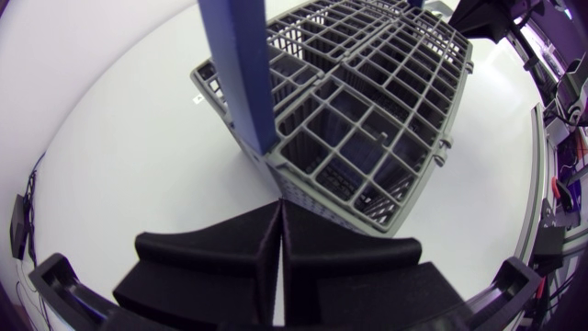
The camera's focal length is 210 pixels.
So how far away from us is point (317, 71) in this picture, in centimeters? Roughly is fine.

Roughly 11 cm from the viewpoint.

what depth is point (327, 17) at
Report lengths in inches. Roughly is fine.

Point (327, 17) sits about 5 in away.

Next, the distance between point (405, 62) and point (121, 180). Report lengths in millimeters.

Roughly 349 mm in a straight line.

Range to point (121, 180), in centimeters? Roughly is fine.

23 cm or so.

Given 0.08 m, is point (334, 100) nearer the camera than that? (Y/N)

N

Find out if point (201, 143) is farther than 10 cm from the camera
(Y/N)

Y

